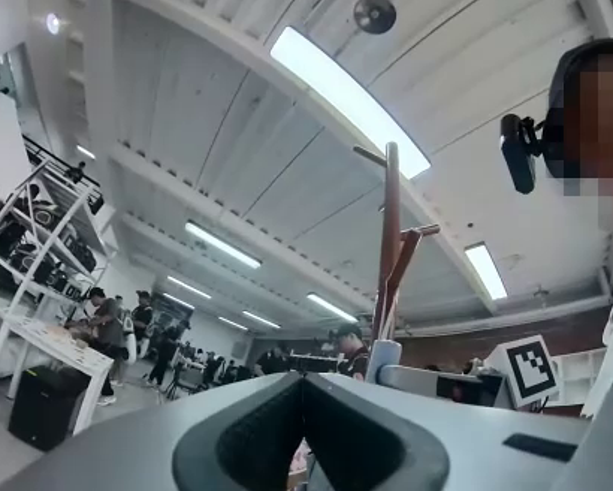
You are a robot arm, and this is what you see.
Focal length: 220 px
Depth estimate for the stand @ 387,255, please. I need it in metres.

0.37 meters

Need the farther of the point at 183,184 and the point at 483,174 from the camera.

the point at 183,184

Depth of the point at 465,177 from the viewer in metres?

1.73 meters

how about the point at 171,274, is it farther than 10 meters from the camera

no

